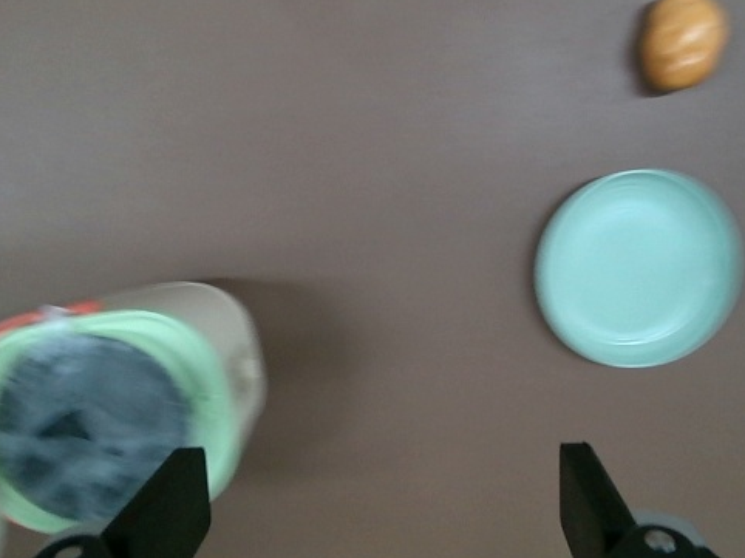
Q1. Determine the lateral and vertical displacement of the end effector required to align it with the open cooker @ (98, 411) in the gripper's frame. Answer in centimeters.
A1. 20 cm to the left; 9 cm down.

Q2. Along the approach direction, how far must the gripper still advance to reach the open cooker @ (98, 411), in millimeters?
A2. About 212 mm.

